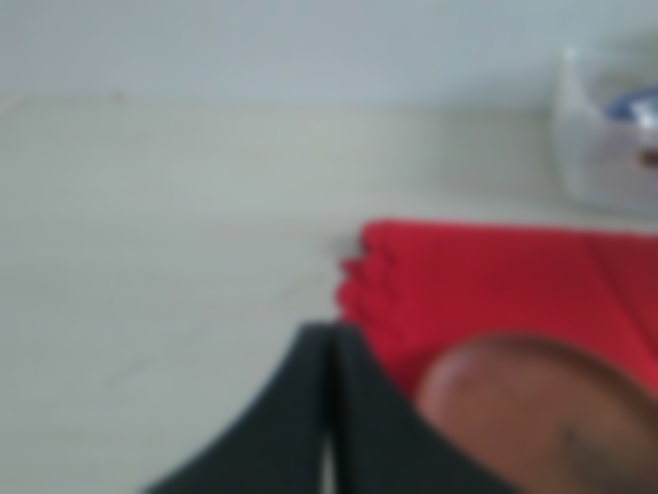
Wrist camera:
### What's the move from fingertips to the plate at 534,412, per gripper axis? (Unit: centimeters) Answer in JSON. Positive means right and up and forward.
{"right_cm": 11.5, "up_cm": -12.7, "forward_cm": 13.0}

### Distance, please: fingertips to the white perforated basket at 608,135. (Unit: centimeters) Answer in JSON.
{"result_cm": 40.7}

